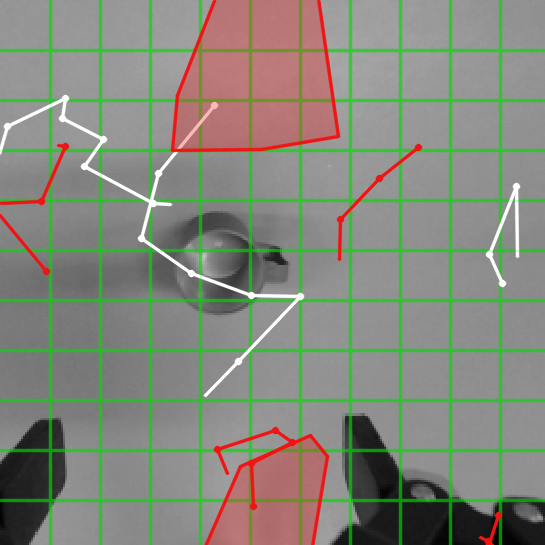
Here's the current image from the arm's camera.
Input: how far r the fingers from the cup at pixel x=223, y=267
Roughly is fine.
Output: Approximately 0.35 m.
